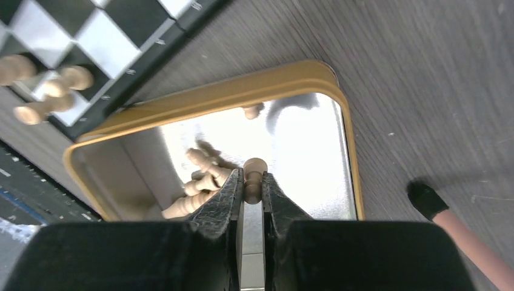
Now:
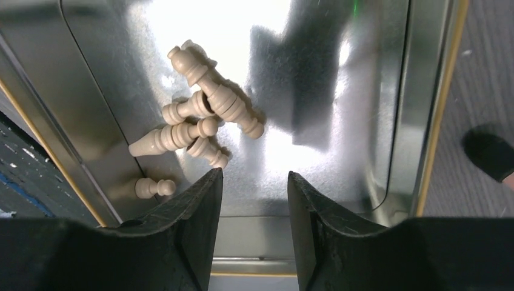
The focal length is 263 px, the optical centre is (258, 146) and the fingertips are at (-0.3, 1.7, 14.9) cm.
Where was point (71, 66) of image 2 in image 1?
[122, 164]
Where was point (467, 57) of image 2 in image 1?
[392, 136]
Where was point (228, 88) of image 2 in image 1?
[229, 169]
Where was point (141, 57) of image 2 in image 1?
[168, 153]
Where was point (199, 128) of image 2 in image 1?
[211, 197]
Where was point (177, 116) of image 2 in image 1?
[195, 190]
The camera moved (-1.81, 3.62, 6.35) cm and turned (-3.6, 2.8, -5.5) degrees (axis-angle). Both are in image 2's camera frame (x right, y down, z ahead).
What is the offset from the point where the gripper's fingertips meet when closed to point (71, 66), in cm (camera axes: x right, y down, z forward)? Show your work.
Same point in image 1: (122, 164)
Lens distortion: small
Corrected for the turn = (122, 164) rotated by (3.6, -2.8, 5.5) degrees = (105, 134)
Parallax in y = 134 - 66 = 68 px
Pixels from centre = 134 - 146 = -12 px
Depth = (focal length · move down - pixels from centre · move ahead) / parallax = (263 · 3.62 - (-12) · 6.35) / 68 = (952.06 - (-76.2)) / 68 = 1028.26 / 68 = 15.1 cm
Right of the camera ≈ -10.9 cm
Down from the camera ≈ -4.6 cm
From the fingertips = (right, down, depth) - fingertips = (-10.9, -4.6, 15.1) - (-0.3, 1.7, 14.9) = (-10.6, -6.3, 0.2) cm
Between the fingers? no
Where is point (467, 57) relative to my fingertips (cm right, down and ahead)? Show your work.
Same point in image 1: (392, 136)
Lens distortion: small
Corrected for the turn = (392, 136) rotated by (3.6, -2.8, 5.5) degrees = (378, 132)
Parallax in x = 378 - 467 = -89 px
Pixels from centre = 378 - 258 = 120 px
Depth = (focal length · move right - pixels from centre · move ahead) / parallax = (263 · (-1.81) - 120 · 6.35) / (-89) = (-476.03 - 762) / (-89) = -1238.03 / (-89) = 13.9 cm
Right of the camera ≈ 11.2 cm
Down from the camera ≈ -4.7 cm
From the fingertips = (right, down, depth) - fingertips = (11.2, -4.7, 13.9) - (-0.3, 1.7, 14.9) = (11.5, -6.4, -1.0) cm
Between the fingers? no
